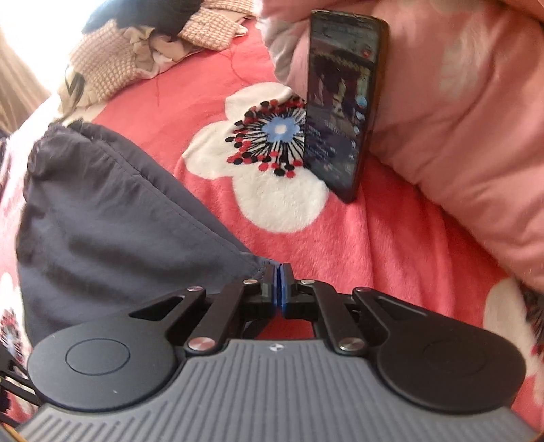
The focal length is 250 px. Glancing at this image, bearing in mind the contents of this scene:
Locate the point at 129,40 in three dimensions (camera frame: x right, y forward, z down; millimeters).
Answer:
(-285, 345, -337)

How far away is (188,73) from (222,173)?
0.271 meters

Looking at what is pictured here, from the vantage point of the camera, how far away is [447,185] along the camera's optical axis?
164 mm

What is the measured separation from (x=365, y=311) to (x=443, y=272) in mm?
151

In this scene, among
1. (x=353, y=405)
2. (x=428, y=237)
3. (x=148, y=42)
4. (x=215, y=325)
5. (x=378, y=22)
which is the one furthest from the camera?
(x=148, y=42)

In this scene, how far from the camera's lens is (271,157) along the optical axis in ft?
0.827

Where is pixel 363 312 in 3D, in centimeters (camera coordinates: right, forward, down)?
(2.9, 7.7, 3.3)

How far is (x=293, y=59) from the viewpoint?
0.210 m

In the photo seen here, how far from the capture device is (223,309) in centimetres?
7.4

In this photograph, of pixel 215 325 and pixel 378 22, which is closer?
pixel 215 325

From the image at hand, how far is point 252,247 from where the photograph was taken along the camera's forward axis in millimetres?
209

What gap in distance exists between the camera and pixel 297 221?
0.213m

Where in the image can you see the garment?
(112, 217)

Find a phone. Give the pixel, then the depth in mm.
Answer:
(343, 108), 169 mm

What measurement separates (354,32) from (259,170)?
155 mm

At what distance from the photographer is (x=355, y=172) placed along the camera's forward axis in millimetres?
191

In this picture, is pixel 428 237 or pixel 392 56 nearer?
pixel 392 56

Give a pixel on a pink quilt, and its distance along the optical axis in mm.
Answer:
(458, 135), 130 mm

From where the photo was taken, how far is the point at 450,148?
0.141 m

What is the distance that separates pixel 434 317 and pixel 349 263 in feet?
0.410
